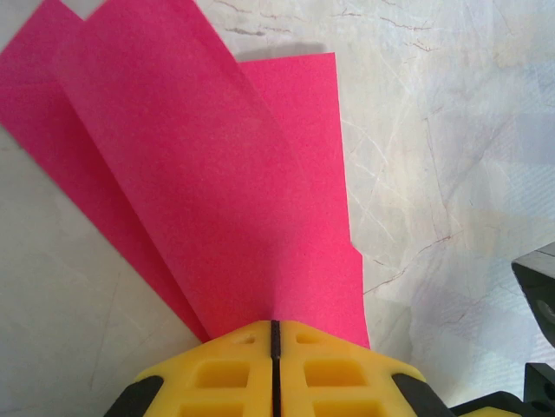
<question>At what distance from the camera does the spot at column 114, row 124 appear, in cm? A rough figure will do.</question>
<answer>Roughly 6 centimeters.</answer>
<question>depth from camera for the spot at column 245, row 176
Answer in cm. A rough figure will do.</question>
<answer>The camera is 8 centimeters from the spot at column 245, row 176.</answer>
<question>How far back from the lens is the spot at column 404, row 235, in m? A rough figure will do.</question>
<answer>Maybe 0.13 meters.</answer>
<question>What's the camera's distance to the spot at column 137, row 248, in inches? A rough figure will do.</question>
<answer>It's 3 inches away.</answer>
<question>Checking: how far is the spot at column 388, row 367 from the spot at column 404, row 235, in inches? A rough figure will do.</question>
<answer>Straight line: 3 inches.</answer>
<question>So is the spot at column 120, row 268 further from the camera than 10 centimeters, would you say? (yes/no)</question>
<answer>No.</answer>
